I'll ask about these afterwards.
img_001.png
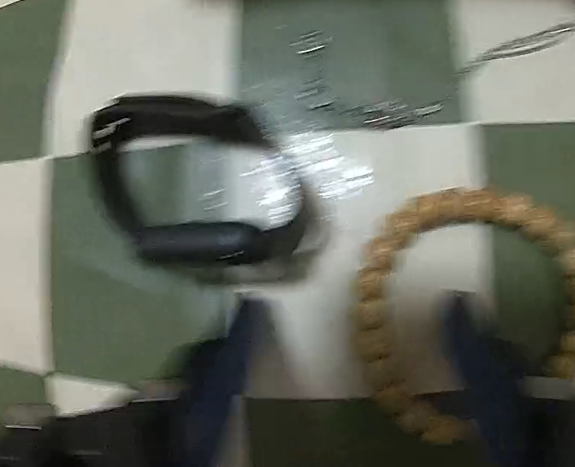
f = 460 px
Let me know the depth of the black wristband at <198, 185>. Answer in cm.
approximately 14 centimetres

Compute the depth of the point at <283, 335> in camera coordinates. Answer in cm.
approximately 13 centimetres

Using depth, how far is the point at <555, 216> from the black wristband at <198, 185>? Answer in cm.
approximately 11 centimetres

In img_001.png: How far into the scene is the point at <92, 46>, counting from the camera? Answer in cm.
approximately 15 centimetres

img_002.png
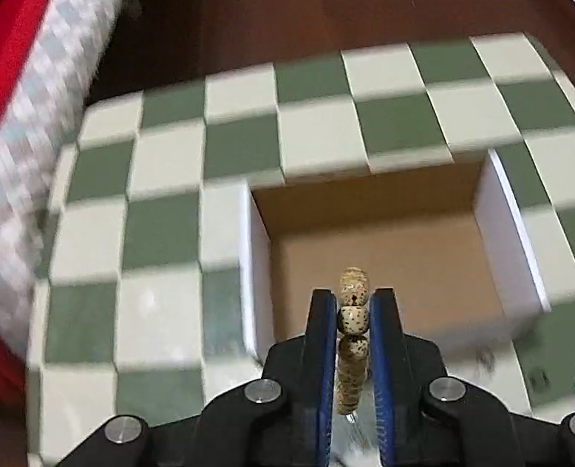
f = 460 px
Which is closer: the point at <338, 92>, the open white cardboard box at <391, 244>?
the open white cardboard box at <391, 244>

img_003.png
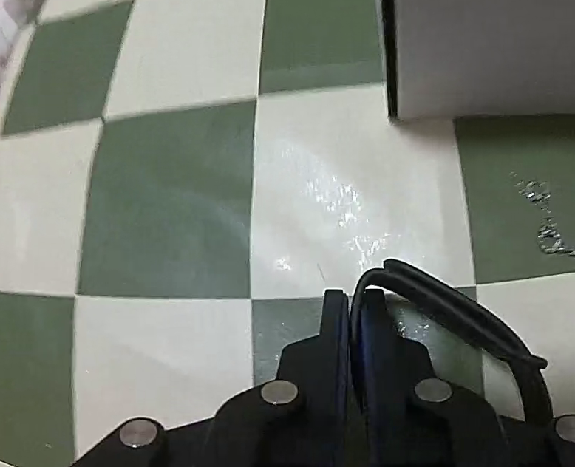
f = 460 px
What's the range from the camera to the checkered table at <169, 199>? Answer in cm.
approximately 17 centimetres

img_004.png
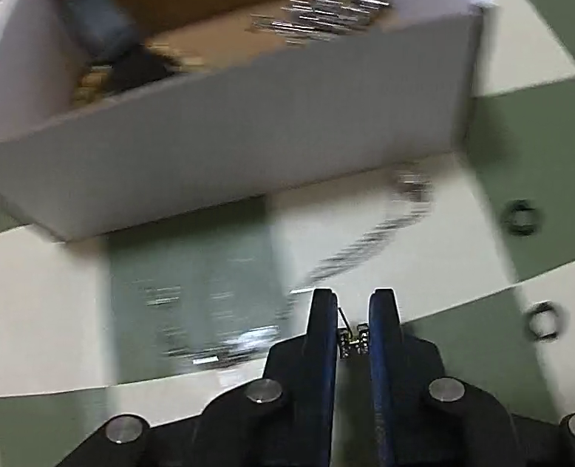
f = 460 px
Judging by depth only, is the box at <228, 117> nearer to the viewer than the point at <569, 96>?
yes

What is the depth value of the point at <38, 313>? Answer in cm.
approximately 18 centimetres

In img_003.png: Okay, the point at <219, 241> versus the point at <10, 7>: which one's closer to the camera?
the point at <219, 241>

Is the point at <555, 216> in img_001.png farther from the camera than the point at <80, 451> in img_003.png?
no

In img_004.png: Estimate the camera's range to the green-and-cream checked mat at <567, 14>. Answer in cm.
approximately 18 centimetres

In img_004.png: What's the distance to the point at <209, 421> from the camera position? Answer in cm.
approximately 7 centimetres

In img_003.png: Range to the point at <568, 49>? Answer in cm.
approximately 11 centimetres

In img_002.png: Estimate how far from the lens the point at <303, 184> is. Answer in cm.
approximately 31 centimetres

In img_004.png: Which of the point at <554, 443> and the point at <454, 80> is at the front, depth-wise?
the point at <554, 443>

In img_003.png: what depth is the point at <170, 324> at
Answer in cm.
approximately 16 centimetres

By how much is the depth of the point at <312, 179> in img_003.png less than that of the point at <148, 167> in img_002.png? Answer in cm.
26 centimetres

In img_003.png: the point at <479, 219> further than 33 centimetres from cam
no

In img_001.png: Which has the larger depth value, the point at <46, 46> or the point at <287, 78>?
the point at <46, 46>

